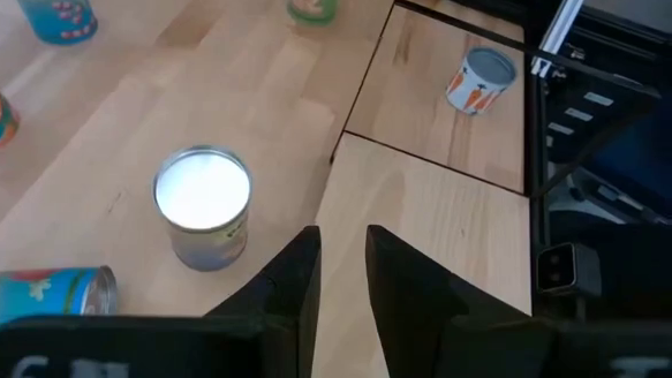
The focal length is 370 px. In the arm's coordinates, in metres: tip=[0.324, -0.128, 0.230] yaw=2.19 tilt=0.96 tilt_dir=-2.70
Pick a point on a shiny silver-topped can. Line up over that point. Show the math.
Shiny silver-topped can: at (202, 191)
Spot straight below the gripper: (252, 355)
Error right in the picture ≈ -0.052 m
Error up in the picture ≈ 0.089 m
Picture right, in the arm's axes = (cos(yaw), sin(yaw)) = (cos(2.19), sin(2.19)) = (-0.580, 0.814)
Picture up, in the arm's axes = (-sin(yaw), cos(yaw)) = (-0.814, -0.580)
Move = error right * picture right + error up * picture up = -0.052 * (-0.580, 0.814) + 0.089 * (-0.814, -0.580) = (-0.042, -0.094) m
New position = tip + move = (0.324, -0.128) + (-0.042, -0.094) = (0.282, -0.222) m
Distance to move = sqrt((-0.042)^2 + (-0.094)^2) = 0.103 m
Already lined up (within 0.02 m)? 0.103 >= 0.02, so no
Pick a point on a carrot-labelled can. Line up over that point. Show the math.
Carrot-labelled can: at (483, 78)
Spot straight below the gripper: (252, 355)
Error right in the picture ≈ 0.238 m
Error up in the picture ≈ 0.287 m
Picture right, in the arm's axes = (cos(yaw), sin(yaw)) = (cos(2.19), sin(2.19)) = (-0.580, 0.814)
Picture up, in the arm's axes = (-sin(yaw), cos(yaw)) = (-0.814, -0.580)
Move = error right * picture right + error up * picture up = 0.238 * (-0.580, 0.814) + 0.287 * (-0.814, -0.580) = (-0.372, 0.027) m
New position = tip + move = (0.324, -0.128) + (-0.372, 0.027) = (-0.048, -0.101) m
Distance to move = sqrt((-0.372)^2 + 0.027^2) = 0.373 m
Already lined up (within 0.02 m)? 0.373 >= 0.02, so no
